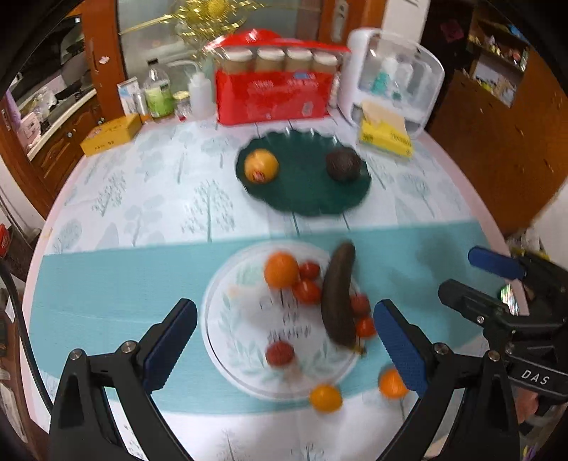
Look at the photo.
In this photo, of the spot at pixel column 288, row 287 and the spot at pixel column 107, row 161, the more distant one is the spot at pixel column 107, row 161.
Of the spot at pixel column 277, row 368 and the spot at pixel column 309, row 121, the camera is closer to the spot at pixel column 277, row 368.
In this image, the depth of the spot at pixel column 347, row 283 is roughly 0.246m.
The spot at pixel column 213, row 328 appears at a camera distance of 0.233m.
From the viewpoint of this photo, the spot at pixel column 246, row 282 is 0.268m away.
